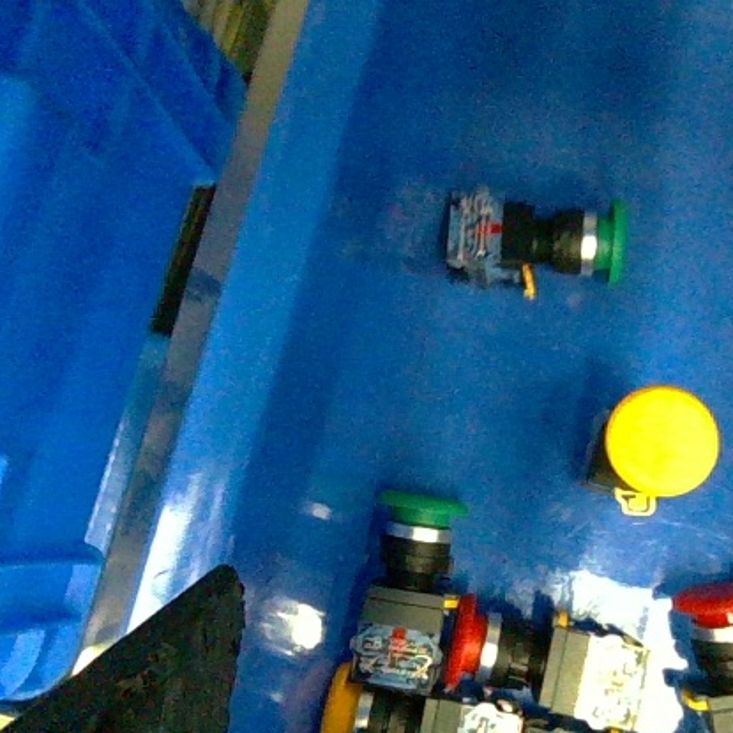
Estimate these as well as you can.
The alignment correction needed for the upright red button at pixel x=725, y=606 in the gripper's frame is 8.8 cm right and 11.3 cm down.
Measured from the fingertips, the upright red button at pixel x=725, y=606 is 18.2 cm away.
